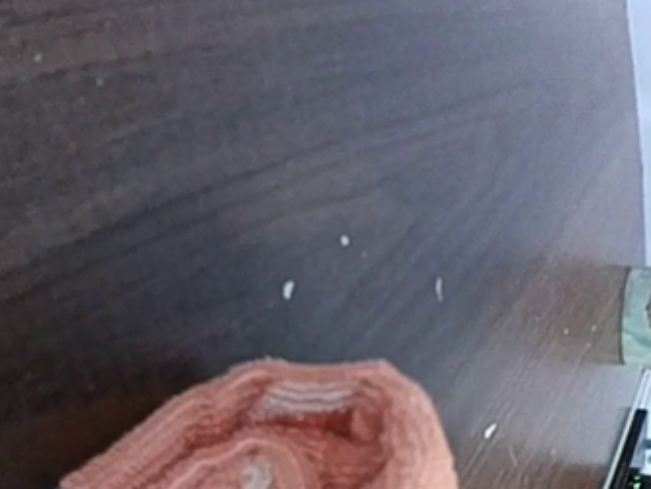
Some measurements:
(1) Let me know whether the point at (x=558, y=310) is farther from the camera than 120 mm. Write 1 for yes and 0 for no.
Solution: 1
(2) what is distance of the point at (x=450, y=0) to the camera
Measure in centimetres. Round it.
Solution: ~19 cm.
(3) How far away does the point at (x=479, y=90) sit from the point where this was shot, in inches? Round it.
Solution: ~8 in.
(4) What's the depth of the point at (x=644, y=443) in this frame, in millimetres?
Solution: ~502 mm.
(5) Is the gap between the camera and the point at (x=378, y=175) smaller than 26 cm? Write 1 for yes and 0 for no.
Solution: 1
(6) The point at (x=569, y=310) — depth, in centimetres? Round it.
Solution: ~31 cm.
